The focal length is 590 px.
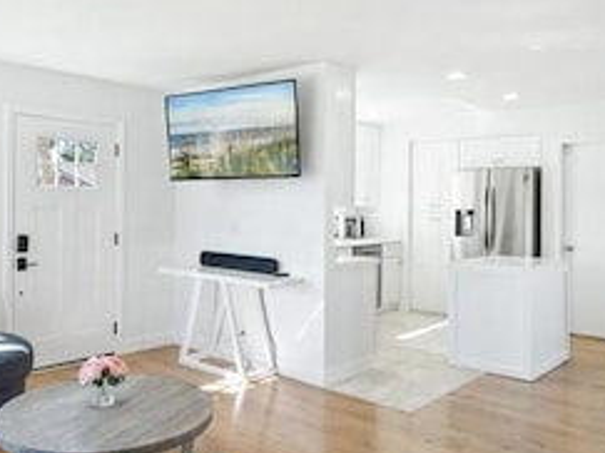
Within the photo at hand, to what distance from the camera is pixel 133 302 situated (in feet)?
16.6

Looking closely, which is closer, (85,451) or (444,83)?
(85,451)

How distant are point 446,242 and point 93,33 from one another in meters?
4.76

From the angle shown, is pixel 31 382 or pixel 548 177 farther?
pixel 548 177

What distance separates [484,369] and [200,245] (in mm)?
2499

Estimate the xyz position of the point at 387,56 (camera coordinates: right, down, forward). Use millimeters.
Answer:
(538, -1180, 3981)

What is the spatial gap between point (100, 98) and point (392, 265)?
391cm

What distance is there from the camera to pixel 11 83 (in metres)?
4.04

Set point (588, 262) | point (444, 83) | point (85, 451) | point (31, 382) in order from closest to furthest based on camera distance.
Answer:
1. point (85, 451)
2. point (31, 382)
3. point (444, 83)
4. point (588, 262)

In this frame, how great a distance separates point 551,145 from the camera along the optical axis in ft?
19.9

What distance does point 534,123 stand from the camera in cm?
615

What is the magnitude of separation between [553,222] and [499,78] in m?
1.90

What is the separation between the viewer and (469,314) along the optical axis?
4911 millimetres

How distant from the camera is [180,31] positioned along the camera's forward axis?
10.7ft

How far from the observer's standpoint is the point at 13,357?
10.5 feet

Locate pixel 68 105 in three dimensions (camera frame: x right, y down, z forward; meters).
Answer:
(-1.90, -0.98, 4.43)

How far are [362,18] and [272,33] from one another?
21.7 inches

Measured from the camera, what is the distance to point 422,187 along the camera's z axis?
6980 millimetres

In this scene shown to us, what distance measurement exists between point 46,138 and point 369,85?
269cm

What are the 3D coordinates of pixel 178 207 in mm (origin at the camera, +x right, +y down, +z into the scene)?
(-1195, -200, 5317)

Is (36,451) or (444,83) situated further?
(444,83)

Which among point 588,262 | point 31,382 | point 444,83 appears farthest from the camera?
point 588,262

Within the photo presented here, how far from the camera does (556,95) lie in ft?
18.3
